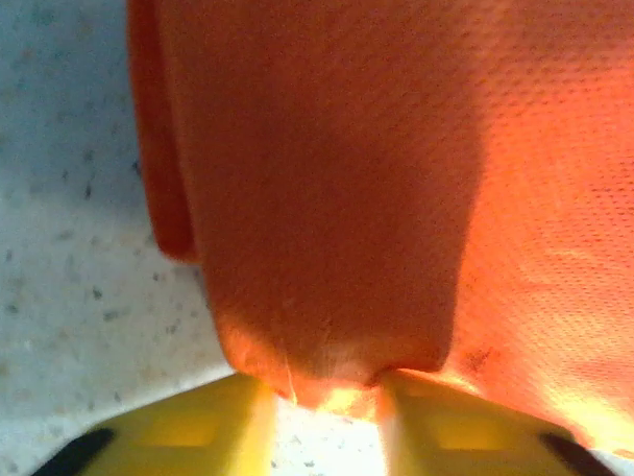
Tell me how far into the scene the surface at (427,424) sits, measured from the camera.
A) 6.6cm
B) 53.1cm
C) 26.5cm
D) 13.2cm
A
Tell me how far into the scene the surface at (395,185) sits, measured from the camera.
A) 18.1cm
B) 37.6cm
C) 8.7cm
C
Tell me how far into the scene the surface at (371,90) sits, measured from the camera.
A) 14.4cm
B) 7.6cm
B
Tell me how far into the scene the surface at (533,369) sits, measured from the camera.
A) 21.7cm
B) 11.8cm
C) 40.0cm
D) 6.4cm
B
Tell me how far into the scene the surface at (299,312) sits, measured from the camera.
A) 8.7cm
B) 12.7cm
A
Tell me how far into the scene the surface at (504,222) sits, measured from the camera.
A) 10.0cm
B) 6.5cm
A
